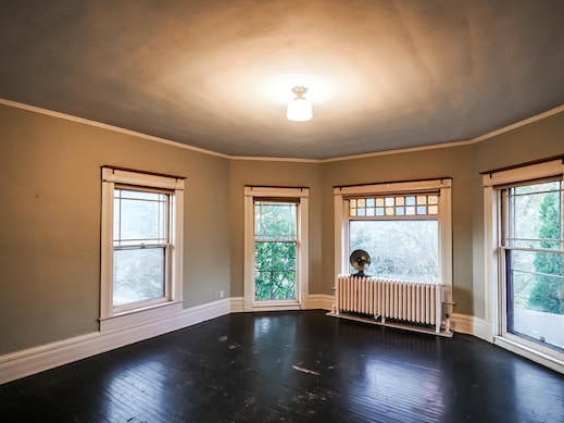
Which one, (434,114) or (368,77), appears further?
(434,114)

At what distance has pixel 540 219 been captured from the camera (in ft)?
11.4

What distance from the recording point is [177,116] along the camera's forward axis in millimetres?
3481

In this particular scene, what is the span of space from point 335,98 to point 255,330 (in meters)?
3.14

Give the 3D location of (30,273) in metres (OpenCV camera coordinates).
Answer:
(-2.41, 0.60, 3.21)

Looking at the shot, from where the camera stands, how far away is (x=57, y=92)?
288 cm

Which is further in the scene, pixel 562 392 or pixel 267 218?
pixel 267 218

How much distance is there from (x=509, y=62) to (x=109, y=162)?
393 centimetres

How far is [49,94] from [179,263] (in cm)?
250

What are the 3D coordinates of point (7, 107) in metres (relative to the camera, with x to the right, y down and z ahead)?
(-2.53, -0.96, 3.07)

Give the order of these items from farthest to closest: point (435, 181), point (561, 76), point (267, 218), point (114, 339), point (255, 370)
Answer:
point (267, 218), point (435, 181), point (114, 339), point (255, 370), point (561, 76)

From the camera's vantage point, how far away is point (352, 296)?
5.00 m

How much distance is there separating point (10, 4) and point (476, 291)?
16.7 feet

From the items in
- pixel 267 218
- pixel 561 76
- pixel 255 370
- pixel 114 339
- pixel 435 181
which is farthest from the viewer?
pixel 267 218

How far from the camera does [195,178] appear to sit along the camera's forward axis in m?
4.85

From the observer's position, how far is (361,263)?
5.05 m

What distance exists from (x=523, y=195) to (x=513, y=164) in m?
0.37

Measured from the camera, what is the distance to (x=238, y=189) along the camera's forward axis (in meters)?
5.40

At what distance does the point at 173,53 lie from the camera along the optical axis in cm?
218

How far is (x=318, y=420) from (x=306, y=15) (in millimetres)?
2649

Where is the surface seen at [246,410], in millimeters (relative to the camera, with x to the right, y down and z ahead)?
(-274, 1529, 2542)

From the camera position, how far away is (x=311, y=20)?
5.87 feet

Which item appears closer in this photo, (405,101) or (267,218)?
(405,101)
